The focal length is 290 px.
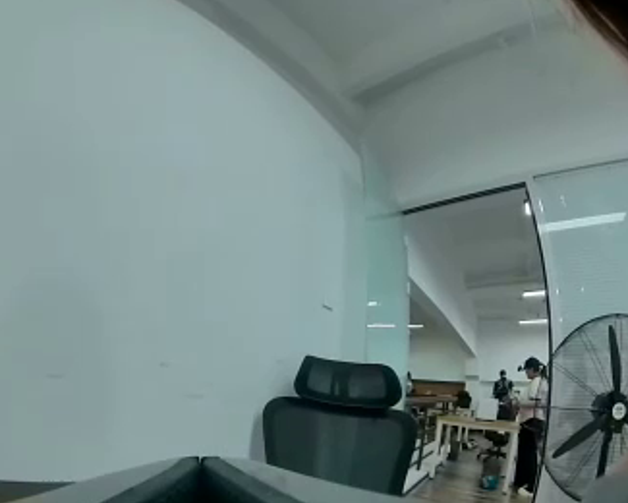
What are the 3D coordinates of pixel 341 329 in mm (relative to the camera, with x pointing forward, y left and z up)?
(1510, -148, -390)

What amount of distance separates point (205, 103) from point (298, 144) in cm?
57.5

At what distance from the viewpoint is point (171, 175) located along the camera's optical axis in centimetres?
83.9

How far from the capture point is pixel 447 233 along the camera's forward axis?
4.168m

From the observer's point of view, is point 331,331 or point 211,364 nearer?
point 211,364

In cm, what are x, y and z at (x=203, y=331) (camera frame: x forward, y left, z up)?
(80.5, 31.9, -23.5)

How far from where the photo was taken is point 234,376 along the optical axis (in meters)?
0.868

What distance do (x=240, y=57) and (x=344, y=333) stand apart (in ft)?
4.793

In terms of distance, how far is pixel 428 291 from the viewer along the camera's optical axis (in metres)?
3.752

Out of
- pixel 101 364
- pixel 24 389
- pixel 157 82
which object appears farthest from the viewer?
pixel 157 82

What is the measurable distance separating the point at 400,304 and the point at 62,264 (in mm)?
2021

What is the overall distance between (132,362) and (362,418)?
813mm

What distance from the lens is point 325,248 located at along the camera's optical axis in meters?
1.518

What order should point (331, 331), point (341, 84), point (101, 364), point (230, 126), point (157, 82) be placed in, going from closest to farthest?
point (101, 364), point (157, 82), point (230, 126), point (331, 331), point (341, 84)

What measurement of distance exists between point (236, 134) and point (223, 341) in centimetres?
81.0

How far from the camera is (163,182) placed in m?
0.807

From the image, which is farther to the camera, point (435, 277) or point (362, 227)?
point (435, 277)

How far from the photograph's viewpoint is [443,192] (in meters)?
2.456

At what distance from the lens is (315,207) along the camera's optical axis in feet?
4.990

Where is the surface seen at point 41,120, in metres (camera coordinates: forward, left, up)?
(0.534, 0.647, 0.393)

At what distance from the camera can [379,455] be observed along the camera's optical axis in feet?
3.089

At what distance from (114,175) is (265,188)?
0.630 metres
